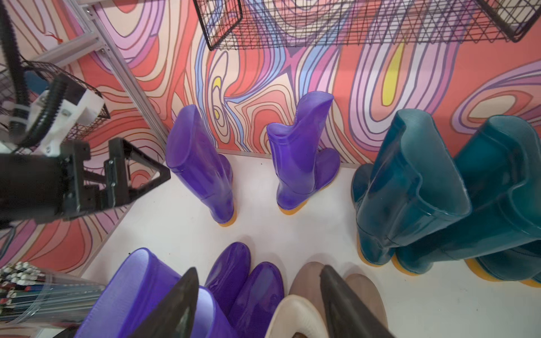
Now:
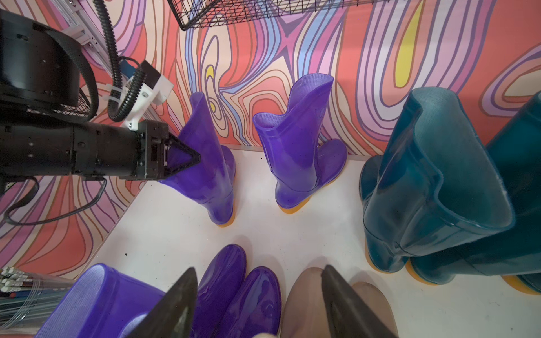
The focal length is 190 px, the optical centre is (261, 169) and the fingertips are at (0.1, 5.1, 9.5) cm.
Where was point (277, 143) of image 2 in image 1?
[286, 150]
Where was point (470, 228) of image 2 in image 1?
[441, 216]
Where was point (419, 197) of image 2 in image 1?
[404, 196]
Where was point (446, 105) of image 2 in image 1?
[424, 123]
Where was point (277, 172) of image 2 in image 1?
[283, 176]
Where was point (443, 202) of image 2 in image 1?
[422, 197]
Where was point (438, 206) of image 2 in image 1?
[419, 201]
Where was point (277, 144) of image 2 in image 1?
[286, 151]
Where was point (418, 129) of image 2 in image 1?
[403, 142]
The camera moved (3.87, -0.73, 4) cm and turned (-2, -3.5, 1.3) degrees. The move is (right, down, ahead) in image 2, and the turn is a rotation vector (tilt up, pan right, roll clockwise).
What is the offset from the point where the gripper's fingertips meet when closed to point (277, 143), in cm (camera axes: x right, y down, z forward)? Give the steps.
Match in image 1: (286, 150)
Lens distortion: small
Corrected for the turn = (286, 150) rotated by (2, 3.5, -1.3) degrees = (298, 142)
Shift in x = 298 - 277 = 21 px
Pixels from centre = 298 - 261 = 37 px
Depth = (focal length * move right - pixels from centre * move ahead) / shift = (190 * 3.87 - 37 * 4) / 21 = (735.3 - 148) / 21 = 587.3 / 21 = 28.0 cm
Right of the camera ~ 2.3 cm
Down from the camera ~ -3.5 cm
Offset = (right, down, depth) - fingertips = (2.3, -3.5, 28.0) - (0.1, 5.1, 9.5) = (2.2, -8.6, 18.5) cm
If I closed now, would that point be between the fingertips? no
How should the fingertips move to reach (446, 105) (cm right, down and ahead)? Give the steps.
Match in image 1: (424, 123)
Lens distortion: small
Corrected for the turn = (424, 123) rotated by (2, 3.5, -1.3) degrees = (446, 109)
Shift in y = 109 - 105 = 4 px, too small to triangulate
Depth by eye ~ 20.6 cm
Right of the camera ~ 20.2 cm
Down from the camera ~ -6.5 cm
Offset = (right, down, depth) - fingertips = (20.2, -6.5, 20.6) - (0.1, 5.1, 9.5) = (20.1, -11.6, 11.1) cm
If I closed now, would that point be between the fingertips? no
